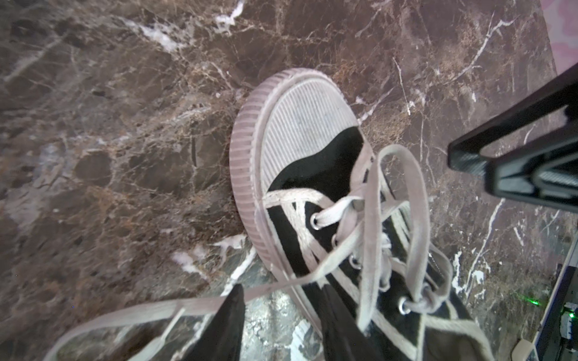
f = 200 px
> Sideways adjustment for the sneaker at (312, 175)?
right by 2 cm
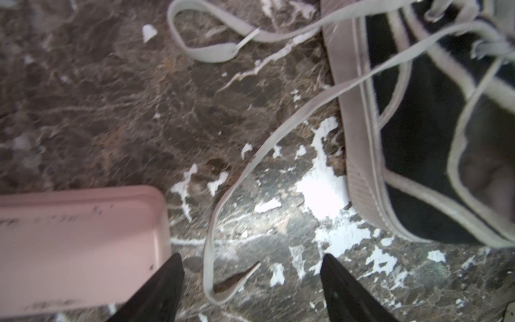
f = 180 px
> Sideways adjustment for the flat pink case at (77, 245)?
left by 11 cm
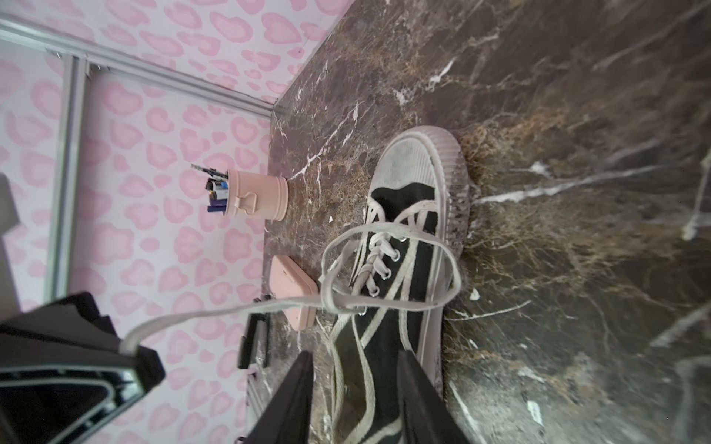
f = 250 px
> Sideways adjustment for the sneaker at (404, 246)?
right by 4 cm
